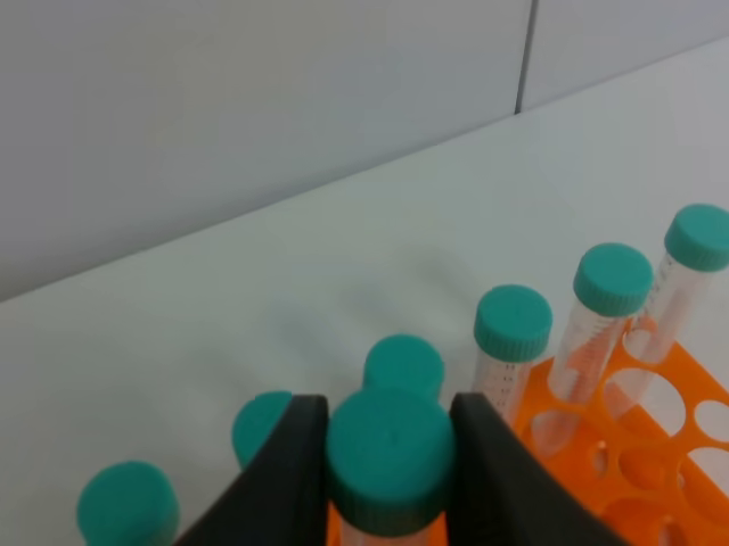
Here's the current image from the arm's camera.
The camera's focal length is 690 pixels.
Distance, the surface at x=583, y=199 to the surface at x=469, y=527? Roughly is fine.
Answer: approx. 33 centimetres
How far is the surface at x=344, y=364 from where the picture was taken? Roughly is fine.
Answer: approx. 33 centimetres
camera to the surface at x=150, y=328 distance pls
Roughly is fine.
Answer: approx. 34 centimetres
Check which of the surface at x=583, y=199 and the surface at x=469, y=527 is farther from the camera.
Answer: the surface at x=583, y=199
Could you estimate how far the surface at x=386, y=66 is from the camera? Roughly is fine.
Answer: approx. 38 centimetres
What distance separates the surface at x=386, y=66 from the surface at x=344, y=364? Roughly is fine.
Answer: approx. 17 centimetres
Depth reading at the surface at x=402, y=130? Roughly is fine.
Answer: approx. 43 centimetres
